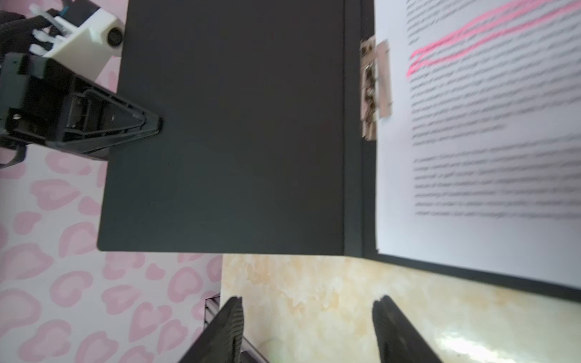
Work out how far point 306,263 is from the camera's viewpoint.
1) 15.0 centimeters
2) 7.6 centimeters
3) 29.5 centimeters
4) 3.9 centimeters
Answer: 3
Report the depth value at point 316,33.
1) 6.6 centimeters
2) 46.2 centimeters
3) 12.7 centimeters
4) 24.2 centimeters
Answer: 4
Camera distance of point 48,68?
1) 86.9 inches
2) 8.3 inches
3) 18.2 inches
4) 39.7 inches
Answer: 2
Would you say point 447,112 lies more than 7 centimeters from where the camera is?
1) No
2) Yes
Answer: 2
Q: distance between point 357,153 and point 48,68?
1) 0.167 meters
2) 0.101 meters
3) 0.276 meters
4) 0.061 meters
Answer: 3
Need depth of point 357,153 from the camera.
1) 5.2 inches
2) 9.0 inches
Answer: 2
